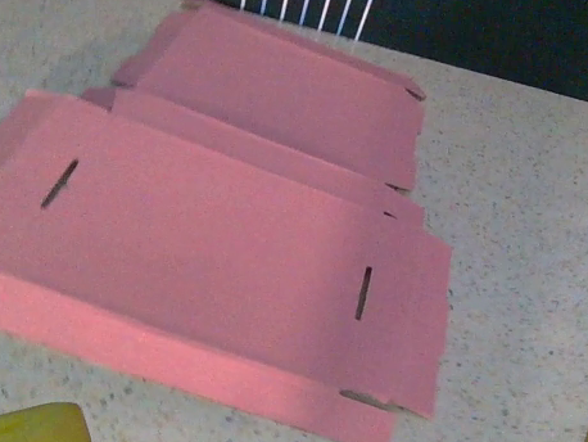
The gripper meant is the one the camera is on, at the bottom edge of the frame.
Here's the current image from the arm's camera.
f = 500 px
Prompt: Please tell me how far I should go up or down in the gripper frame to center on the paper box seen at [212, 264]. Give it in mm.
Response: 73 millimetres down.

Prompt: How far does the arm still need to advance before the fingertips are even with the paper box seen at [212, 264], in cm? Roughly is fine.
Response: 20 centimetres.

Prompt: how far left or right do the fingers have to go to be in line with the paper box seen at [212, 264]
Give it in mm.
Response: 74 millimetres to the left.

